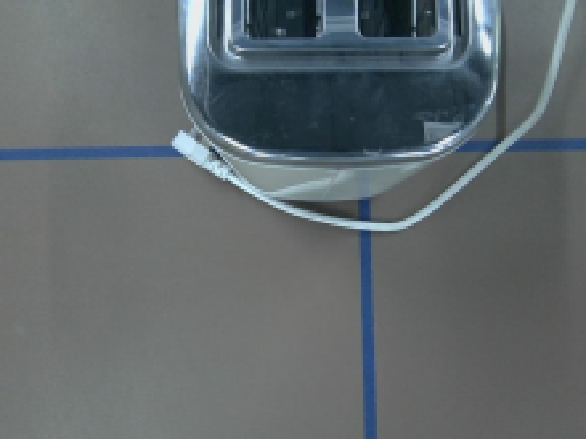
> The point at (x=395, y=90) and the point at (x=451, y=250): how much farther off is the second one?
The point at (x=451, y=250) sits 18.0cm further back.
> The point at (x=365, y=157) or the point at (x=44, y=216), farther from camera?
It would be the point at (x=44, y=216).
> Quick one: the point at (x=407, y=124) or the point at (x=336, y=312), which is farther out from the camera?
The point at (x=336, y=312), I'd say.
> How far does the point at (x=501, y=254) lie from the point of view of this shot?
Its depth is about 37.5cm.
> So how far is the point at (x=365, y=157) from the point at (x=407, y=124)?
I get 2.4cm.
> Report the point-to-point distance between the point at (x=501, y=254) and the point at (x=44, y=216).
Straight line: 41.1cm.
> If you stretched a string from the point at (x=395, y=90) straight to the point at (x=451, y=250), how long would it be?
They're about 22.0cm apart.
